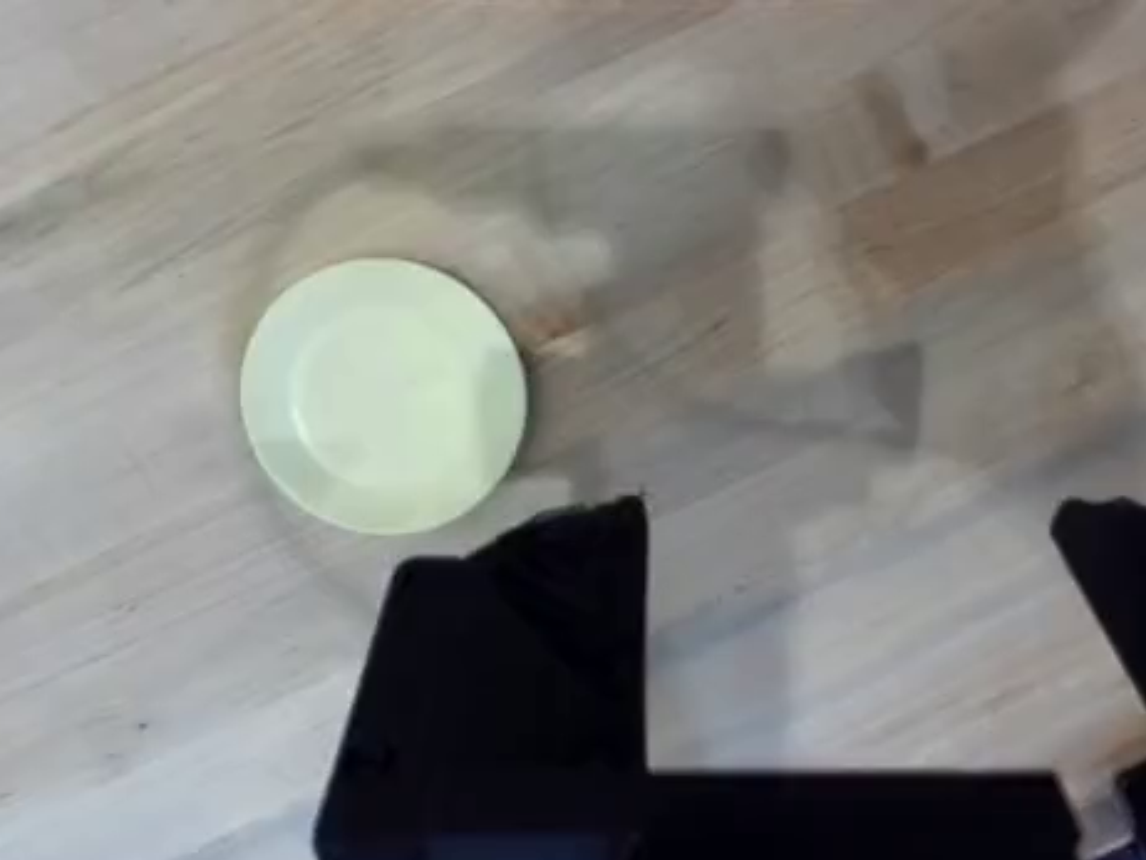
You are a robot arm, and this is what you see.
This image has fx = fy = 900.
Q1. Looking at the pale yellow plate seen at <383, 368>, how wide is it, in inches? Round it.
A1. approx. 5 inches

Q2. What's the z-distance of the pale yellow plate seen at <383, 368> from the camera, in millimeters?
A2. approx. 374 millimeters

